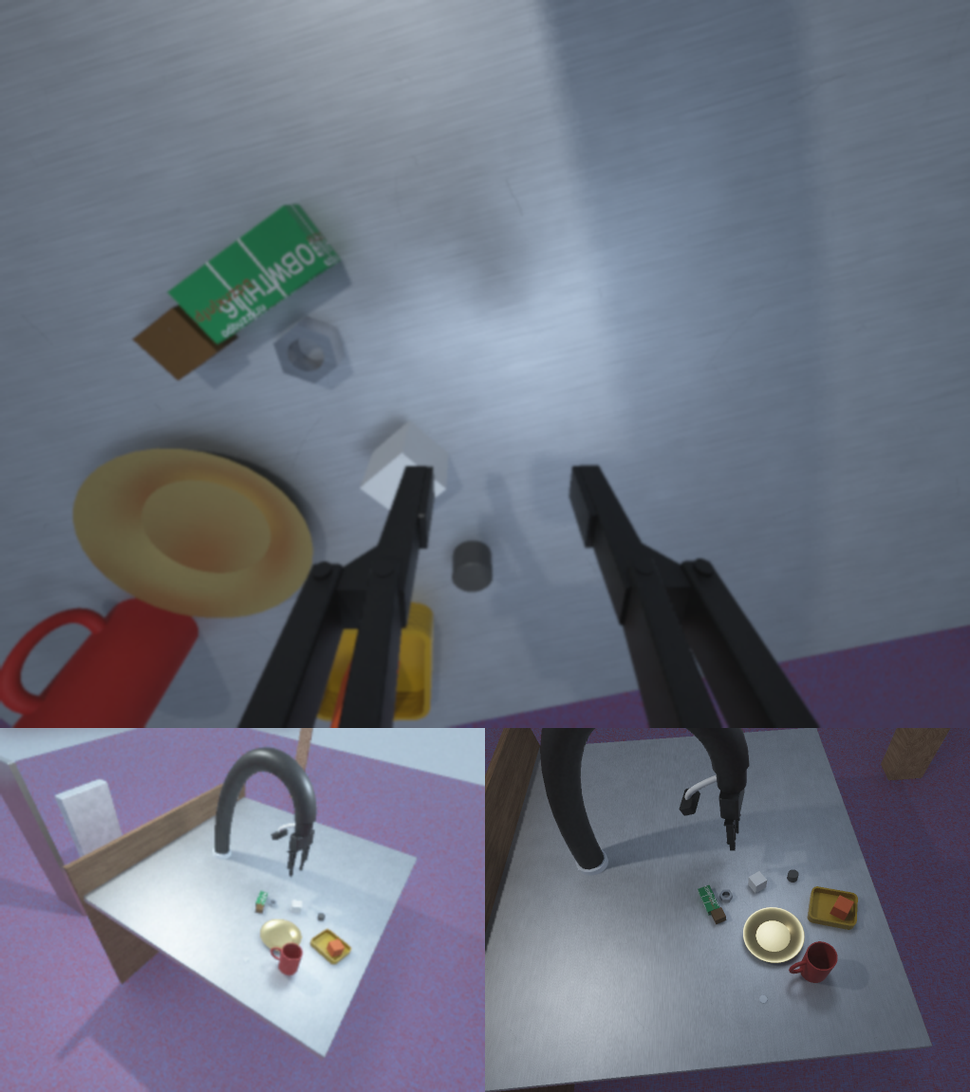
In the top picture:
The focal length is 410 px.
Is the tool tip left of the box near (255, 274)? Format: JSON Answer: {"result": false}
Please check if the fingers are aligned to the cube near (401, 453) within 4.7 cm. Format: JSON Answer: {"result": false}
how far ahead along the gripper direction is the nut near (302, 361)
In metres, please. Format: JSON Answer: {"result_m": 0.11}
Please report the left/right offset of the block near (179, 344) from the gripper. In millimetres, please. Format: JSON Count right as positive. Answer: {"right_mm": -170}
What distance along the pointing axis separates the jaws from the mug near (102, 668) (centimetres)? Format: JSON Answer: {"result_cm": 7}
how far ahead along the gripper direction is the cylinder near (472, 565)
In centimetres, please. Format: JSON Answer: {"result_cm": 10}
